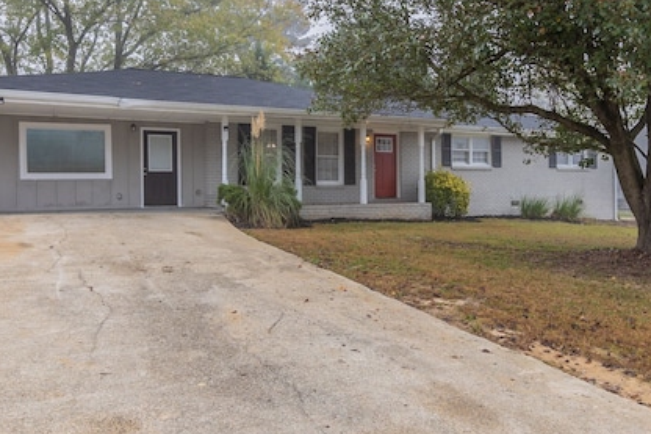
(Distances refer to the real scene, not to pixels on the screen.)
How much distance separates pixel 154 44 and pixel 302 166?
12.8 metres

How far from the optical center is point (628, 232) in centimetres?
1331

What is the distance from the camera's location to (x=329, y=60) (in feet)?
27.7

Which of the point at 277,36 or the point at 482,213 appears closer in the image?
the point at 482,213

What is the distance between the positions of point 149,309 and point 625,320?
412 cm

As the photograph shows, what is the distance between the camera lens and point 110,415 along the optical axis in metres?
2.90

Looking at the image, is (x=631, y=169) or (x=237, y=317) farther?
(x=631, y=169)

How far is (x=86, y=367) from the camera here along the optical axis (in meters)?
3.56

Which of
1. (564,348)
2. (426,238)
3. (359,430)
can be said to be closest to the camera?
(359,430)

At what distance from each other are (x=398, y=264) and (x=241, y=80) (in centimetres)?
1003

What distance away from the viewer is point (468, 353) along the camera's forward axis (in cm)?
398

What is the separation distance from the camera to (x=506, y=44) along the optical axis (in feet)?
22.9

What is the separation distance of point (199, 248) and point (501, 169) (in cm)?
1168

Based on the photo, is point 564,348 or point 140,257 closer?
point 564,348

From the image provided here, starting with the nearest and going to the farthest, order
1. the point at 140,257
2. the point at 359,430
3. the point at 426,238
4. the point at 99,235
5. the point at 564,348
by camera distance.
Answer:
the point at 359,430, the point at 564,348, the point at 140,257, the point at 99,235, the point at 426,238

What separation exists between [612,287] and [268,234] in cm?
552

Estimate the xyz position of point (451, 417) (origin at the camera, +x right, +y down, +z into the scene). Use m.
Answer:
(0.66, 1.04, 2.93)

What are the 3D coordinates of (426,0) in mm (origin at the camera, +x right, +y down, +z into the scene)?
(1361, -2903, 7400)

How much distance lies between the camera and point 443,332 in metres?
4.45

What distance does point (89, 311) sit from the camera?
15.7 feet

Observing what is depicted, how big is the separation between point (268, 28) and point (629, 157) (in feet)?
58.2

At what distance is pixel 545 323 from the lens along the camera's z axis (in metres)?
4.70

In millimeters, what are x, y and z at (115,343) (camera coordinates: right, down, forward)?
(-1443, 870, 4008)
